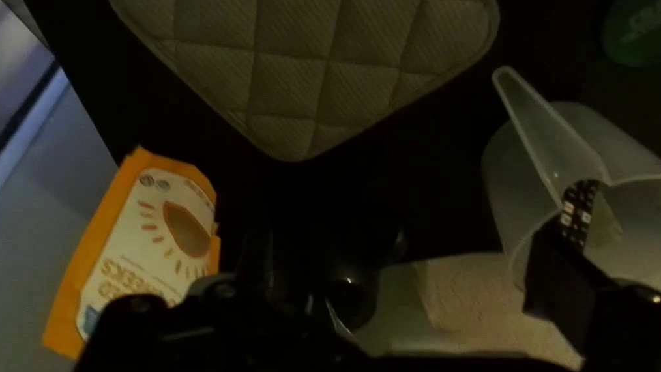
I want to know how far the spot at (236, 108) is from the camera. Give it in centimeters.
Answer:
35.8 centimeters
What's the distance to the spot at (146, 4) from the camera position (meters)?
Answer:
0.298 meters
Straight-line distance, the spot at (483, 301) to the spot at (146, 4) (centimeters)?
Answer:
41.1 centimeters
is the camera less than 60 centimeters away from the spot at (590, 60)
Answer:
yep
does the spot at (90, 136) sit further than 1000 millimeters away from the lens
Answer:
nope
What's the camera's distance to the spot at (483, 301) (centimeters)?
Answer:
49.8 centimeters
